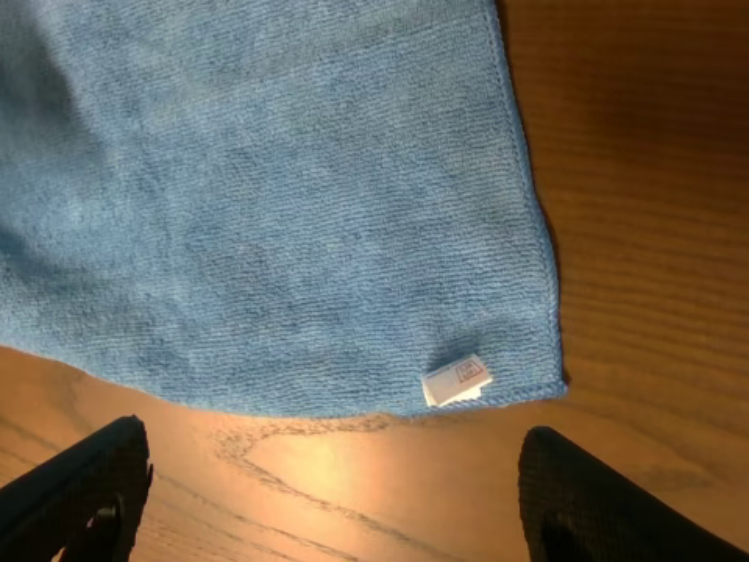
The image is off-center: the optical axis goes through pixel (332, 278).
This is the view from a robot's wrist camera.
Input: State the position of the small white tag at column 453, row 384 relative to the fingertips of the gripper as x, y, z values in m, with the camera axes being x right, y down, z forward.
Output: (0.047, 0.006, 0.100)
